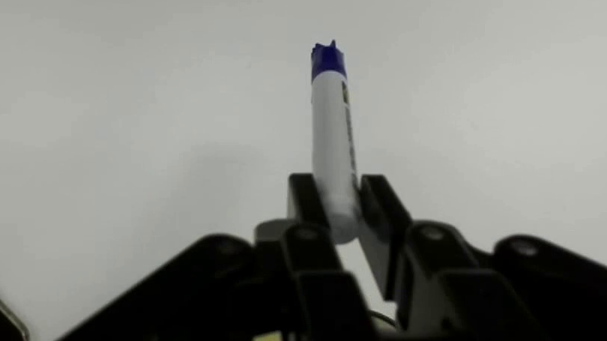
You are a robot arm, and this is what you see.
Operator: What distance is point x=91, y=71 from the camera at? Roughly is fine. Write numbers in words.
Robot: thirty-six centimetres
Operator: How far into the scene is point x=228, y=183, counting from the camera? Roughly is fine. Write numbers in words.
Robot: thirty-eight centimetres
Operator: Which is farther away in this picture, point x=453, y=73 or the marker at x=333, y=123?
Robot: point x=453, y=73
